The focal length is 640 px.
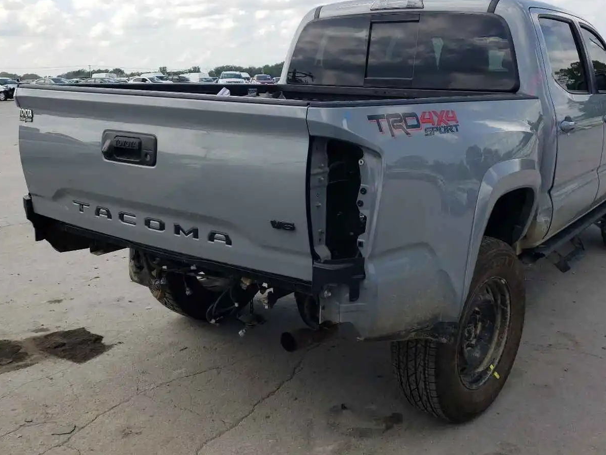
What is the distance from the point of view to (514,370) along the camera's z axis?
3.75 m

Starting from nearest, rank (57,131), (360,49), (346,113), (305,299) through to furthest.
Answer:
(346,113)
(305,299)
(57,131)
(360,49)

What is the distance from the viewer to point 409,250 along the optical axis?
256 centimetres

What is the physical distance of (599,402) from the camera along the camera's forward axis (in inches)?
132

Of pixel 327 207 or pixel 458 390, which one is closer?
pixel 327 207

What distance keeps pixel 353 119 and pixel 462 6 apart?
79.6 inches

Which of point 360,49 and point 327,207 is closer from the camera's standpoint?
point 327,207

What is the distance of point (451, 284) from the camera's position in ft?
8.93

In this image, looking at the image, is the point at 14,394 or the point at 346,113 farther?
the point at 14,394

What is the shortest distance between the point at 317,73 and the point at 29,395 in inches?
110

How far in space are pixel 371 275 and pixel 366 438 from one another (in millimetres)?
1053

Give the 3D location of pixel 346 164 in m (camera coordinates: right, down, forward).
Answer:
(0.17, -0.24, 2.45)

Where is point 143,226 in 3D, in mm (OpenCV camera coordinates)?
(-741, -5, 3026)

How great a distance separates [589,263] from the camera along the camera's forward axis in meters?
5.78

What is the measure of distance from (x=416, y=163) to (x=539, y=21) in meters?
2.02

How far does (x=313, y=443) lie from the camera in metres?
3.08

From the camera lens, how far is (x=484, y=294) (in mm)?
3204

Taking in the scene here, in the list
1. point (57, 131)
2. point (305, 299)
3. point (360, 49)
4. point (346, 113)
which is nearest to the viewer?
point (346, 113)

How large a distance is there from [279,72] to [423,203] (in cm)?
316

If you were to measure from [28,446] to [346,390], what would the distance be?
1605 millimetres

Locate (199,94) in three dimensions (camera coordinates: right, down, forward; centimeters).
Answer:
(-48, -61, 297)

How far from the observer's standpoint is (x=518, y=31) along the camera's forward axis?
369 cm

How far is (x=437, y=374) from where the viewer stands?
2.92m
